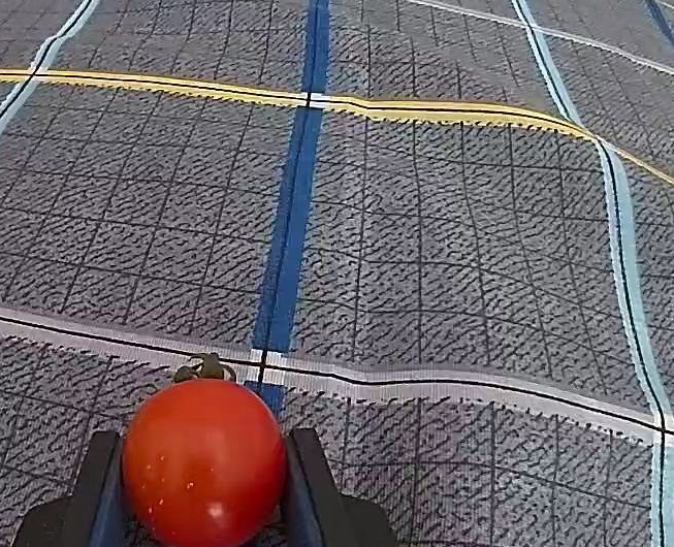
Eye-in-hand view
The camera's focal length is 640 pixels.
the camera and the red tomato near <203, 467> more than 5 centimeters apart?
yep

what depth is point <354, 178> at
18.9 centimeters

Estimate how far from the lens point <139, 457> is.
10.0 centimeters

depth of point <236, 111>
20.5 centimeters

